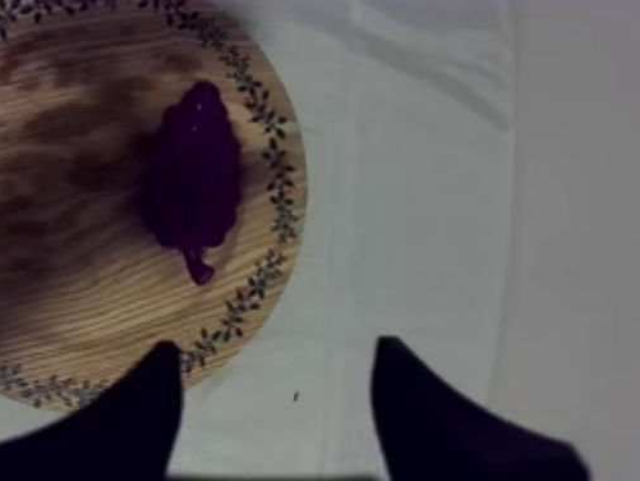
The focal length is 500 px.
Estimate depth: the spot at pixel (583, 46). 41.5 cm
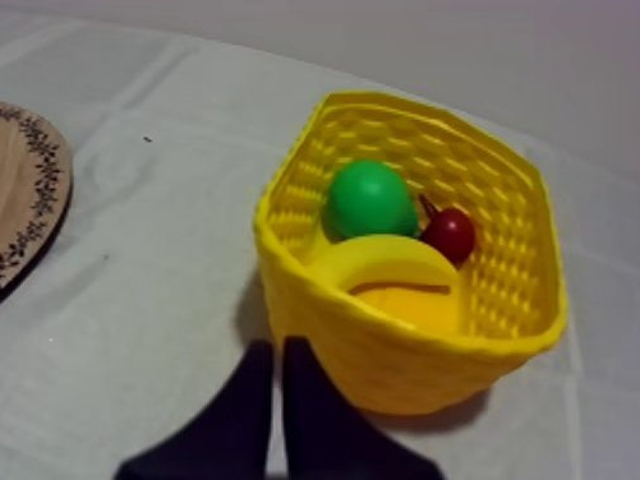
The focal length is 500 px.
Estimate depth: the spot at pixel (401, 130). 38.3 cm
